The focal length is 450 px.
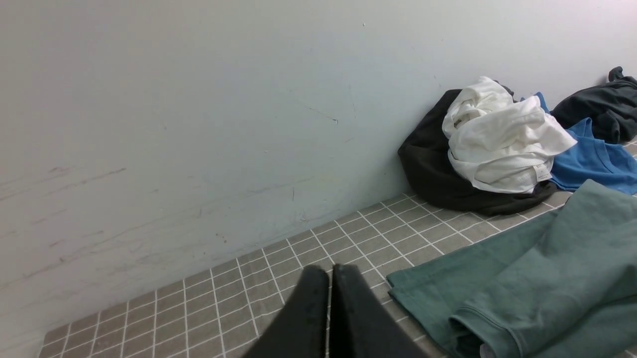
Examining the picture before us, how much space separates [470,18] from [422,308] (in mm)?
519

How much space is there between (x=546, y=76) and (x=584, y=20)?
126mm

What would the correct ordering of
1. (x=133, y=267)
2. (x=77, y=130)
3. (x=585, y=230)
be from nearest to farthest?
(x=585, y=230)
(x=77, y=130)
(x=133, y=267)

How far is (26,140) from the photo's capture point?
65.0cm

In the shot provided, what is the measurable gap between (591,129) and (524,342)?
0.521 meters

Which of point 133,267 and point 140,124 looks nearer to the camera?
point 140,124

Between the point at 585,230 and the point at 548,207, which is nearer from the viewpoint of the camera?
the point at 585,230

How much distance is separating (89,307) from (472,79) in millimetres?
786

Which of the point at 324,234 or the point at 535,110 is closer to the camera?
the point at 535,110

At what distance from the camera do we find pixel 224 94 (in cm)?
70.7

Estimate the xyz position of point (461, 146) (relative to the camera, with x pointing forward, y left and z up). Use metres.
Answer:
(0.746, -0.232, 0.063)

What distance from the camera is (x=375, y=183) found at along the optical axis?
849 millimetres

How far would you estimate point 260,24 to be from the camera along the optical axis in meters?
0.681

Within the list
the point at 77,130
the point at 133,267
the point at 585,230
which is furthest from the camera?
the point at 133,267

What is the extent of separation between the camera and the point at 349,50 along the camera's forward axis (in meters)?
0.743

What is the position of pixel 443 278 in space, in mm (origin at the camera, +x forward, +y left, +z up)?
(600, -164, -126)

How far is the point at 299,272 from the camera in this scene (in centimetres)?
71.5

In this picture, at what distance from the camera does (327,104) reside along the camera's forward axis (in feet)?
2.518

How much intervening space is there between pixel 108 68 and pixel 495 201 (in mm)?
614

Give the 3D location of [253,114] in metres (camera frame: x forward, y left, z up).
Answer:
(0.735, 0.111, 0.115)

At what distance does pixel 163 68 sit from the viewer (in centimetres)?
66.5

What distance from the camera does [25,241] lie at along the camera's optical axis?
2.312 ft

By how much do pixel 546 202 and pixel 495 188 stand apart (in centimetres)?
8.1
